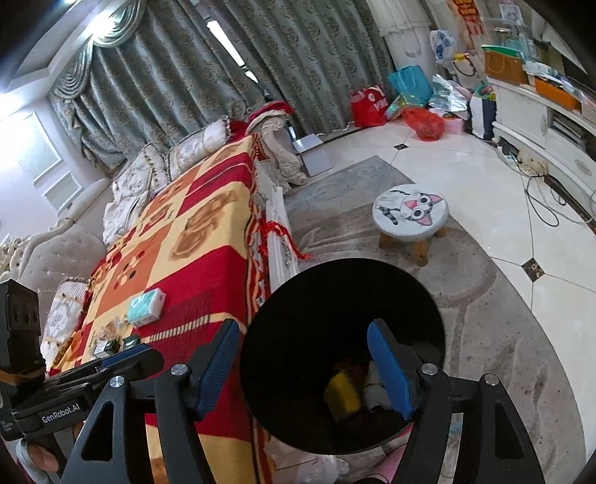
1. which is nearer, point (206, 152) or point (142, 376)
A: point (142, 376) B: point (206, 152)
A
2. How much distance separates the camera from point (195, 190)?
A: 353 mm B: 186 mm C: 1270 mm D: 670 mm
D
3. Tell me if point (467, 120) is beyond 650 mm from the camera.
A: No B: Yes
B
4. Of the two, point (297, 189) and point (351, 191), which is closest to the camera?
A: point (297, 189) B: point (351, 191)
B
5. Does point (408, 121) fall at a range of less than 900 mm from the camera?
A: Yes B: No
B
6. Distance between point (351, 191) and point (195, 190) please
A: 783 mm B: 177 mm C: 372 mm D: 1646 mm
A
